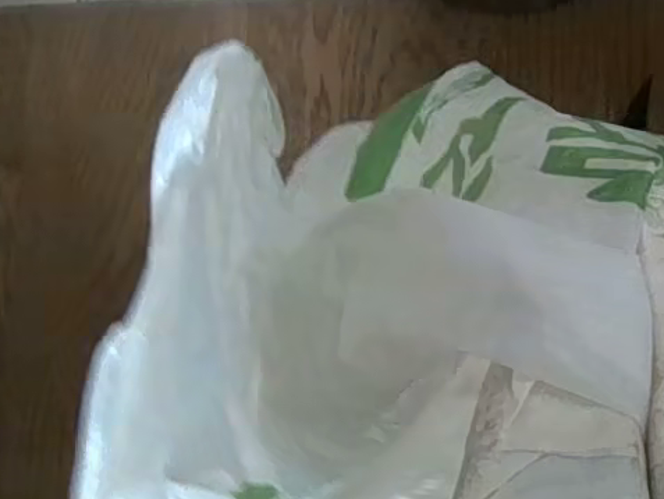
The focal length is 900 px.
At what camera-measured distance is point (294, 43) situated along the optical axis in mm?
740

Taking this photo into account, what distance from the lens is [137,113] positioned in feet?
2.501

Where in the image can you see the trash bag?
(312,342)

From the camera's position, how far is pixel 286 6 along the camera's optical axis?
2.458 ft

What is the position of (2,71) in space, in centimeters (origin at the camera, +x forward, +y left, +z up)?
(80.2, 25.7, 14.2)

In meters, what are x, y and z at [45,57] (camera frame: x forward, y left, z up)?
(0.794, 0.223, 0.153)

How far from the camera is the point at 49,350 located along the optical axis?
0.739m

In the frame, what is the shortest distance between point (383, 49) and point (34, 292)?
1.067ft

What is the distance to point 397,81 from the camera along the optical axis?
707mm

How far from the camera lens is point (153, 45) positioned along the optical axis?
772 mm

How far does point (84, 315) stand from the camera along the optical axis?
0.737 meters

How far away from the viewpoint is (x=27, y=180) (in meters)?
0.774
